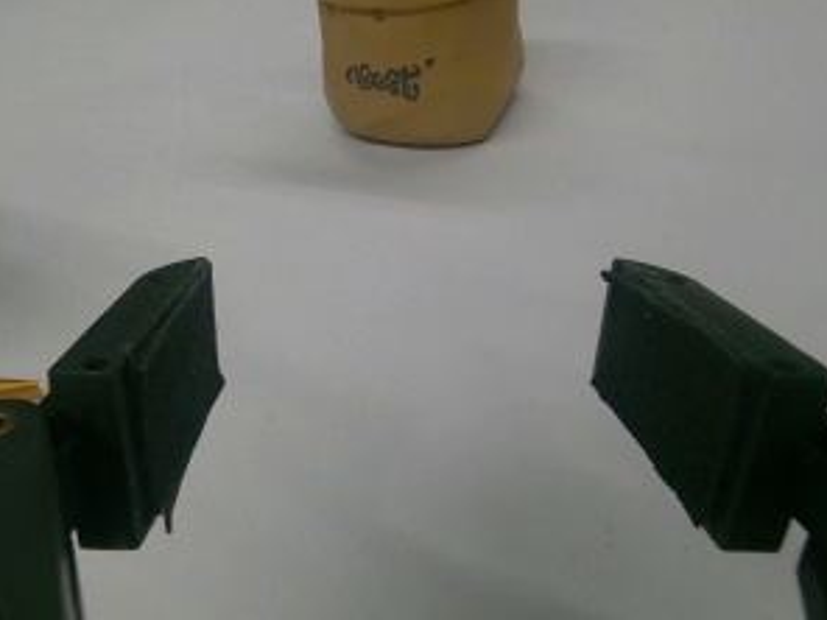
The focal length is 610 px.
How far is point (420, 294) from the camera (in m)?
0.196
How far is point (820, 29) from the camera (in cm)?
25.5
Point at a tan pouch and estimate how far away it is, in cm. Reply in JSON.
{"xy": [420, 26], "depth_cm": 21.1}
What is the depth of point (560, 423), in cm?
15.4
